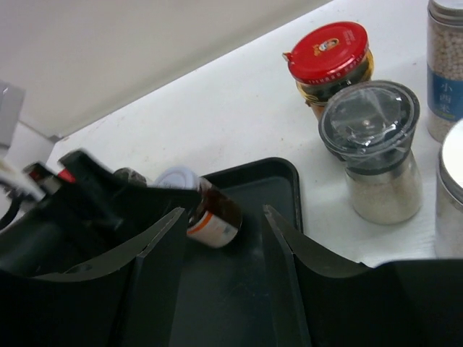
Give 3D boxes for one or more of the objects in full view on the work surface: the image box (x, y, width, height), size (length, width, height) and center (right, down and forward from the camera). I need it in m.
- clear glass jar: [319, 81, 103, 143]; [0.058, 0.058, 0.132]; [0.122, -0.006, 0.233] m

